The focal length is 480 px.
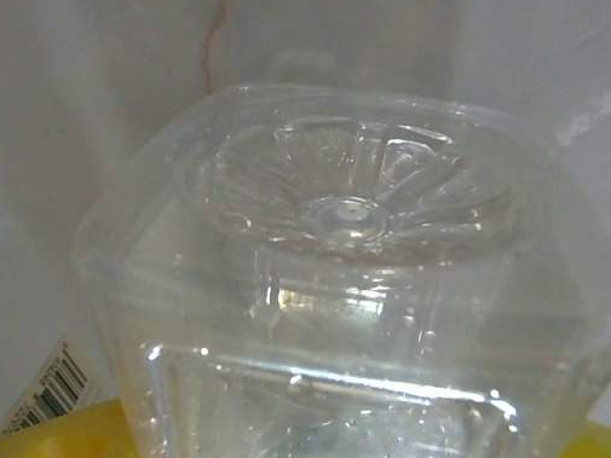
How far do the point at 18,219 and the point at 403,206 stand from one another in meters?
0.086

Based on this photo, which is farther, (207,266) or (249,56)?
(207,266)

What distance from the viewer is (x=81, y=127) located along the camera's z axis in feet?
0.316

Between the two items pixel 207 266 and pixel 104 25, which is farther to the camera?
pixel 207 266

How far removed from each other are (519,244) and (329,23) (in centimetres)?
6.2

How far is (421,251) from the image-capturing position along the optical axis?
0.350 ft

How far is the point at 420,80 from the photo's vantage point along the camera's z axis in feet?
0.289

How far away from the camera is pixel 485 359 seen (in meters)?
0.119

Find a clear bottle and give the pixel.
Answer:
[355,351]

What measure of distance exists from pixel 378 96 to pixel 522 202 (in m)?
0.039

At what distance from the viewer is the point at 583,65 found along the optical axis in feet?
0.280

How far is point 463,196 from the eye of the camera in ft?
0.327

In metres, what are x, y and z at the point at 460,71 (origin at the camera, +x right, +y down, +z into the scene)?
(0.028, -0.029, 0.087)

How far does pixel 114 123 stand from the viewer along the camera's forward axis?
0.096 meters

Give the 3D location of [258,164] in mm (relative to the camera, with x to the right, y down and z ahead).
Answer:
(-10, -13, 99)

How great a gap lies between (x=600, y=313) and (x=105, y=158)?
119mm

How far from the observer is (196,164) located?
0.100 meters
